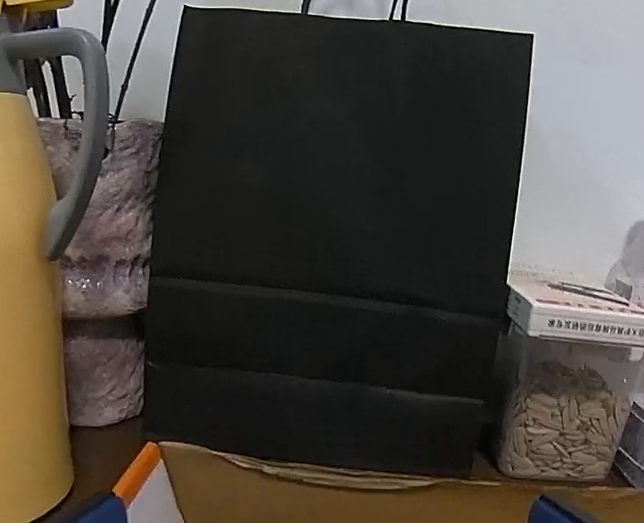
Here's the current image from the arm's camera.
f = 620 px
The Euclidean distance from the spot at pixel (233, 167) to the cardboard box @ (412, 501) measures 25.6 cm.
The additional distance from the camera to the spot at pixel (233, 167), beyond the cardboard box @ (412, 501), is 13.3 cm.
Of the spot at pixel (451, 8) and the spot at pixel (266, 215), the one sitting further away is the spot at pixel (451, 8).
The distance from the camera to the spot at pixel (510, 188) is 40.6 cm.
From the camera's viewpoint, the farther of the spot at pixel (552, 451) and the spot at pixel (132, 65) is the spot at pixel (132, 65).
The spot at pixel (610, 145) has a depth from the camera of 51.4 cm.
